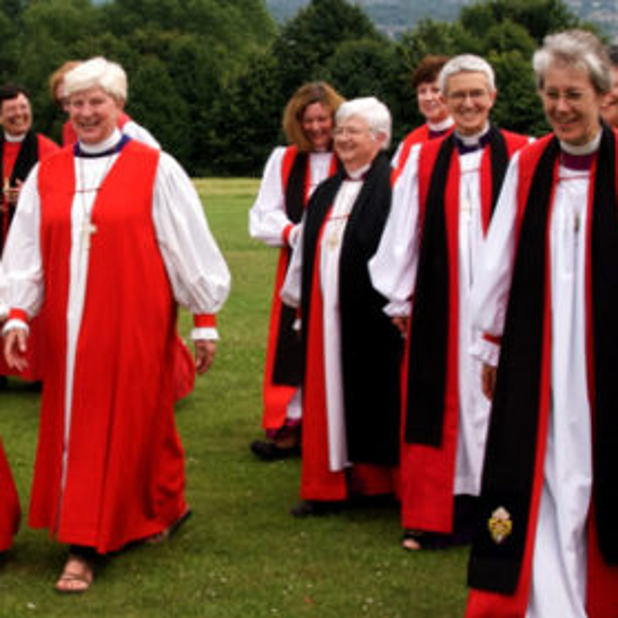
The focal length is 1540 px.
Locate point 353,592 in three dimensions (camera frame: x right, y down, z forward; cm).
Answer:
(19, 123, 671)

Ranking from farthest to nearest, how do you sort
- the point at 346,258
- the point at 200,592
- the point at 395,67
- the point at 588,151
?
the point at 395,67 > the point at 346,258 > the point at 200,592 > the point at 588,151

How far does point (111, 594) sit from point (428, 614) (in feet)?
4.57

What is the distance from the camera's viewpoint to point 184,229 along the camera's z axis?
23.3 feet

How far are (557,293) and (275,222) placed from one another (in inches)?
159

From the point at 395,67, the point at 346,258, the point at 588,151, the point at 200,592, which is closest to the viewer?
the point at 588,151

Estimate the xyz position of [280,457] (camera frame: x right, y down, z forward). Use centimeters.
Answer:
(-18, 91, 950)

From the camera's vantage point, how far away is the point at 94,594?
6.73 metres

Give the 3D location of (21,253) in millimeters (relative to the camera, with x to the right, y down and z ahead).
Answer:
(-1334, -257, 7119)

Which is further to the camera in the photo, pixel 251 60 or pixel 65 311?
pixel 251 60

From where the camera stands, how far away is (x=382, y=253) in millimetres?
7548

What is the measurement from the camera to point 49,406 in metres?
7.07

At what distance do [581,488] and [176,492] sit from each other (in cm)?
246

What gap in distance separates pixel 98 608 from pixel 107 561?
0.64 m

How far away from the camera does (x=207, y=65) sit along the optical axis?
77.6m

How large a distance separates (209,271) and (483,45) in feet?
209

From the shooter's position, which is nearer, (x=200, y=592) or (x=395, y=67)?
(x=200, y=592)

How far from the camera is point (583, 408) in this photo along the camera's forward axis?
18.7ft

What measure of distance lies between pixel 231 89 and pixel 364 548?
6166cm

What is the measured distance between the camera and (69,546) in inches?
280

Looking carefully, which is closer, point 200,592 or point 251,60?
point 200,592

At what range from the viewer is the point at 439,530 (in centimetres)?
738

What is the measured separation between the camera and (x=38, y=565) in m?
7.20
